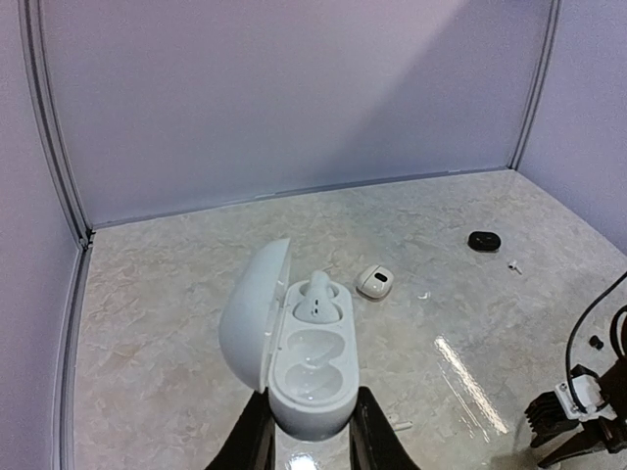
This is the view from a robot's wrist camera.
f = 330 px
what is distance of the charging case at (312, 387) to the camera 8 cm
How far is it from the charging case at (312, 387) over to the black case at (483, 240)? 57 cm
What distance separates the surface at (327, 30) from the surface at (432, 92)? 29 cm
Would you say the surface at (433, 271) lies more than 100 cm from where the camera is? no
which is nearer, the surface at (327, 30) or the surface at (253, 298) the surface at (253, 298)
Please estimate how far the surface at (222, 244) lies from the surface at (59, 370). 32 cm
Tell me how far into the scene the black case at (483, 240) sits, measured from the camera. 55 cm
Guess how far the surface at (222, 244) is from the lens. 53 cm
